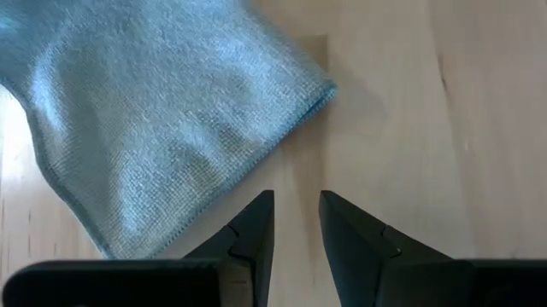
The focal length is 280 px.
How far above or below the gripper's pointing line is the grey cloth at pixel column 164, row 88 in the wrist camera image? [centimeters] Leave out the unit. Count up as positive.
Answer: +3.8
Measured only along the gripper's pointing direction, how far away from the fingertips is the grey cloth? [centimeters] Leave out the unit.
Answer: 6.2
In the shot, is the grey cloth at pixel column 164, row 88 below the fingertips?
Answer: no
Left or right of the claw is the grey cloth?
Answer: left
